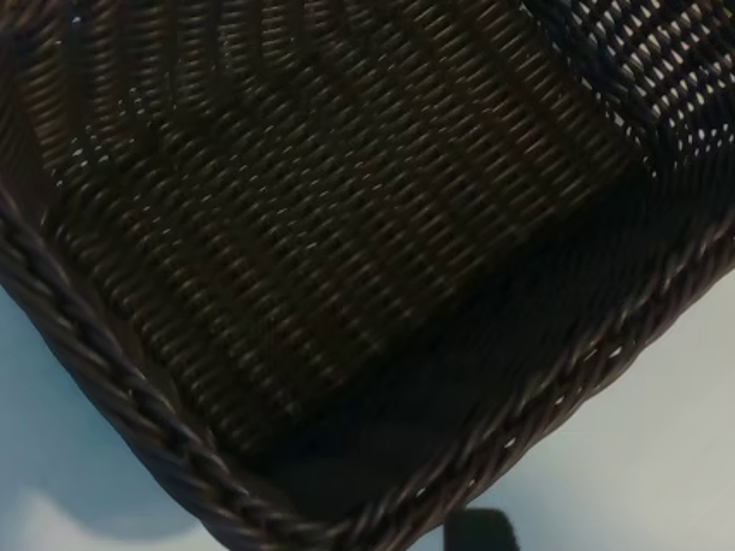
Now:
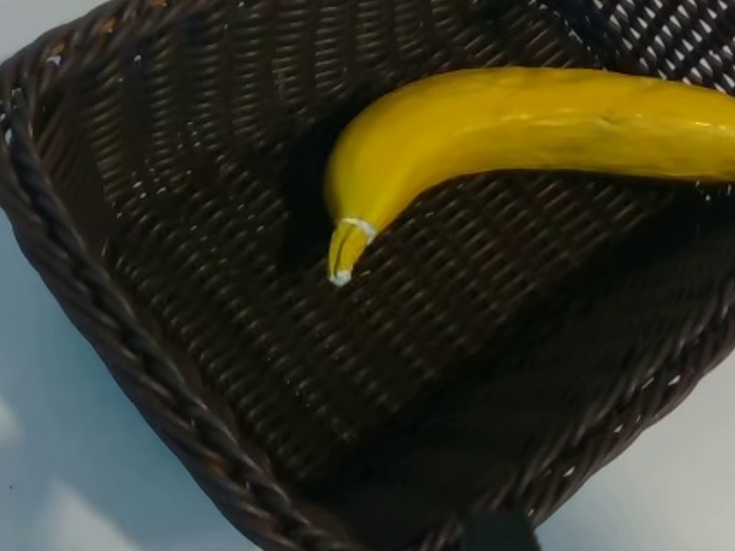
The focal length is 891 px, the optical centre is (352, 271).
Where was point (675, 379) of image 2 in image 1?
[617, 351]
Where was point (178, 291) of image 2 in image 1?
[120, 262]
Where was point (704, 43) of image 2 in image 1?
[653, 19]
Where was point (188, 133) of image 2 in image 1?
[131, 100]
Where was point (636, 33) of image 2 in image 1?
[585, 8]
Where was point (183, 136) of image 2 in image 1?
[125, 103]
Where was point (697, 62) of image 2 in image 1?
[646, 38]
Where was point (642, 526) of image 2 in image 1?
[586, 497]
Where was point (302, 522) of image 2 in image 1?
[241, 493]
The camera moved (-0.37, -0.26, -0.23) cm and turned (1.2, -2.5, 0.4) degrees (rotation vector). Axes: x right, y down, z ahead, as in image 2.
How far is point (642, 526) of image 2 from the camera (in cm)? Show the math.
In image 1: (586, 497)
Lens distortion: small
Without the rotation = (586, 497) rotated by (-1.2, 2.5, -0.4) degrees = (631, 518)
Parallax in x = 631 - 642 = -11 px
Pixels from centre = 631 - 352 = 279 px
Depth = (focal length · move right - pixels from centre · move ahead) / parallax = (891 · (-0.37) - 279 · (-0.23)) / (-11) = (-329.67 - (-64.17)) / (-11) = -265.5 / (-11) = 24.1 cm
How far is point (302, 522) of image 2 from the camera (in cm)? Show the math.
In image 1: (241, 493)
Lens distortion: small
Without the rotation = (241, 493) rotated by (-1.2, 2.5, -0.4) degrees = (281, 513)
Parallax in x = 281 - 302 = -21 px
Pixels from centre = 281 - 352 = -71 px
Depth = (focal length · move right - pixels from centre · move ahead) / parallax = (891 · (-0.37) - (-71) · (-0.23)) / (-21) = (-329.67 - 16.33) / (-21) = -346 / (-21) = 16.5 cm
